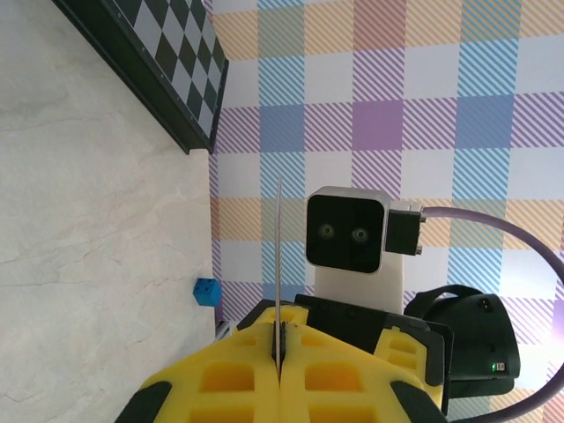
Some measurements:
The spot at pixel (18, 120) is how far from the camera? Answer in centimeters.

26.4

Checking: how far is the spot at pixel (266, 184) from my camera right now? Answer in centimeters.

68.3

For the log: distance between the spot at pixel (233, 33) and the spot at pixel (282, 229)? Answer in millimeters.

388

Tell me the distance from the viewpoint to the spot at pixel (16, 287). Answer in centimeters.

26.5

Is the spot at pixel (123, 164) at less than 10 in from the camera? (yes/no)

no

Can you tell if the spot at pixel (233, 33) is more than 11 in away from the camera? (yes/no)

yes

